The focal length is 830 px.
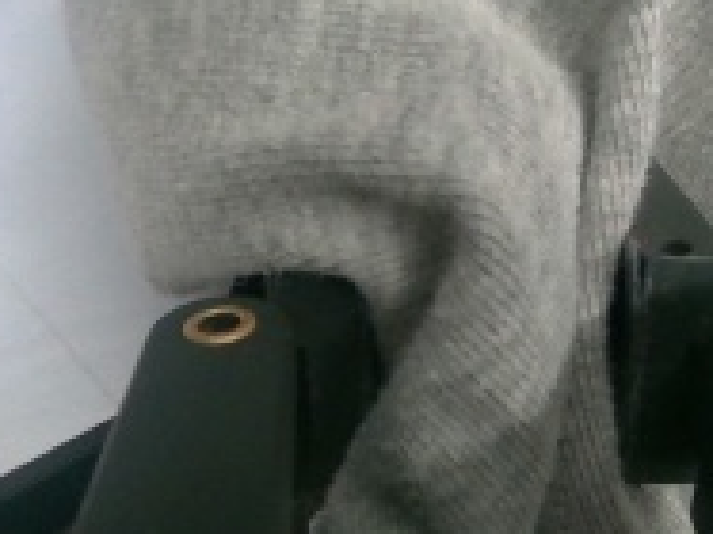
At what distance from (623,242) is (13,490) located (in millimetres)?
58

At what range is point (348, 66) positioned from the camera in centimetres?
7.7

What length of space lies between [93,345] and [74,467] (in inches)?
1.60

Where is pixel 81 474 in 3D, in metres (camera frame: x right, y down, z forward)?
(-0.022, 0.017, 0.070)

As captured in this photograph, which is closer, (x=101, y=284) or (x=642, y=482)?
(x=642, y=482)

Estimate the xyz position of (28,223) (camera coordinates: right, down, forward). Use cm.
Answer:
(-4.2, -0.6, 11.0)

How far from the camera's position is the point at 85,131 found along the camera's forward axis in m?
0.113

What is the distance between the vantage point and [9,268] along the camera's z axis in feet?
0.355

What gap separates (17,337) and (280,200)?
0.159 feet

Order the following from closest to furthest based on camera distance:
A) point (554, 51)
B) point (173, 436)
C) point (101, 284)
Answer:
point (173, 436) → point (554, 51) → point (101, 284)

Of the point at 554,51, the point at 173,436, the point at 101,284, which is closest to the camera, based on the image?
the point at 173,436

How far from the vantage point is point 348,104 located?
7.6 centimetres

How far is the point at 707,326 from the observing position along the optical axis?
0.077 m

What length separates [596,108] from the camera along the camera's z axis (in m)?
0.085

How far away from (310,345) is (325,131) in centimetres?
2.0

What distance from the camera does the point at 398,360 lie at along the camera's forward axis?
80 millimetres

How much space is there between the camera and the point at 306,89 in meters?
0.076

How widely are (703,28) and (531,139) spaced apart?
0.050 meters

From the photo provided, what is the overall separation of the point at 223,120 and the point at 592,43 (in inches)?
1.54

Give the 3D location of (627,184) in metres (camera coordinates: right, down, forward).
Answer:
(0.027, -0.008, 0.081)

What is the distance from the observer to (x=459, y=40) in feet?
0.258

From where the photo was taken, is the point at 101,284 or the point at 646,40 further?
the point at 101,284
